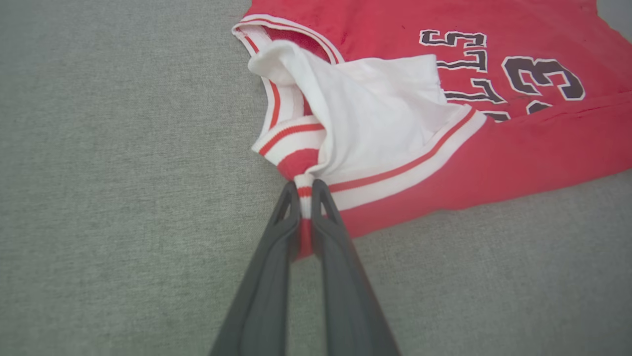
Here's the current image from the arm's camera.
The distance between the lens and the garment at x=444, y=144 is 6 in.
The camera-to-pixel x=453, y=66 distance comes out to 8 in.
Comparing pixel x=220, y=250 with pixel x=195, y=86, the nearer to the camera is pixel x=220, y=250.
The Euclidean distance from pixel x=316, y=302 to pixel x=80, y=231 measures 5 in.
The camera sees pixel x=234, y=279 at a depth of 5 in.
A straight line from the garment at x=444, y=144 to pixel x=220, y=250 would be 6 in long.
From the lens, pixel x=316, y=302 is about 5 in away.
